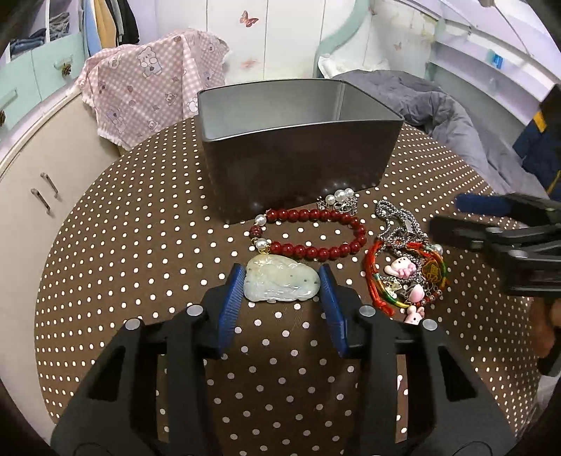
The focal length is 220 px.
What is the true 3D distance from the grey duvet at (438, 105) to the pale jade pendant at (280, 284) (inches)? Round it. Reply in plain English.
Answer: About 44 inches apart.
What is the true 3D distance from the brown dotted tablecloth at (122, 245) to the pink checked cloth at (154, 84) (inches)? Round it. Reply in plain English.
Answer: About 31 inches apart.
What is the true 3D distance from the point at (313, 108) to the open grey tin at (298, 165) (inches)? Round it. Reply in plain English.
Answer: About 4 inches apart.
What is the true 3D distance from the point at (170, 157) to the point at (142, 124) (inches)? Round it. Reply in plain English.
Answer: About 30 inches apart.
